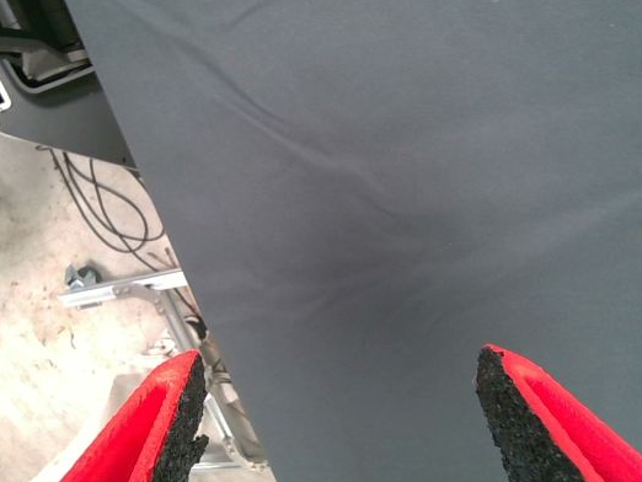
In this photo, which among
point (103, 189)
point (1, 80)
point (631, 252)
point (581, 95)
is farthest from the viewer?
point (103, 189)

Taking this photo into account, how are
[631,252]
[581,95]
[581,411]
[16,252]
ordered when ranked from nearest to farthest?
[581,411] < [581,95] < [631,252] < [16,252]

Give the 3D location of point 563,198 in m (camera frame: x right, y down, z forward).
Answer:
(0.117, -0.020, 0.234)

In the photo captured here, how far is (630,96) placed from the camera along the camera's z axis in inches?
8.36

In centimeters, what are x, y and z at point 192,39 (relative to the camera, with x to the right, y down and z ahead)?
(-6.3, -9.9, 23.1)

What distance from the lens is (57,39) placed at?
0.77 m

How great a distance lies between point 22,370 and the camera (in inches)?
69.64

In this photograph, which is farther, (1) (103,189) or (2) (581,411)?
(1) (103,189)

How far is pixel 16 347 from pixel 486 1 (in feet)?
6.58

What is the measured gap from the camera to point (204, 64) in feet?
0.77

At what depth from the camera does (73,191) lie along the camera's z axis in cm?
137.6

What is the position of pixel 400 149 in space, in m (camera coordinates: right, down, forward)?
(0.039, -0.045, 0.237)

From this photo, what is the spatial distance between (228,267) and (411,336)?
115mm

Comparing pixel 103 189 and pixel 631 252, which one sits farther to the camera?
pixel 103 189

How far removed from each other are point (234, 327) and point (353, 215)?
108 mm

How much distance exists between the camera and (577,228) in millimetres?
239

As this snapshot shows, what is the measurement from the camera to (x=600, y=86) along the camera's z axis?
8.36 inches

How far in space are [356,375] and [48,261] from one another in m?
1.52

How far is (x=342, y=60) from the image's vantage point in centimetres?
22.5

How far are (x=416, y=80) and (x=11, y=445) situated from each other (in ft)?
8.14

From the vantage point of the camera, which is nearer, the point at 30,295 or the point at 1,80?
the point at 1,80

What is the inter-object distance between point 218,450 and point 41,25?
1.36 m

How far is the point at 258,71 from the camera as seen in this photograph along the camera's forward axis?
0.762 feet
